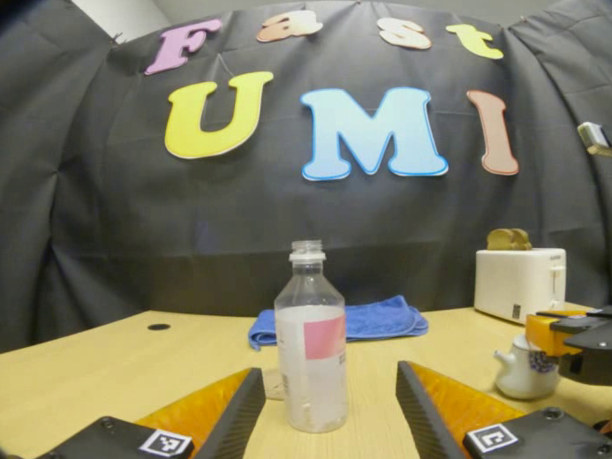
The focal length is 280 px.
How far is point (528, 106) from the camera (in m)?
0.630
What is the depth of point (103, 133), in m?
0.674
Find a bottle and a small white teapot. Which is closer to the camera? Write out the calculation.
Bottle: at (310, 302), depth ≈ 21.7 cm
Small white teapot: at (526, 381), depth ≈ 19.1 cm
Comparison: 19.1 < 21.7
Closer to the camera: small white teapot
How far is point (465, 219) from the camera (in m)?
0.626
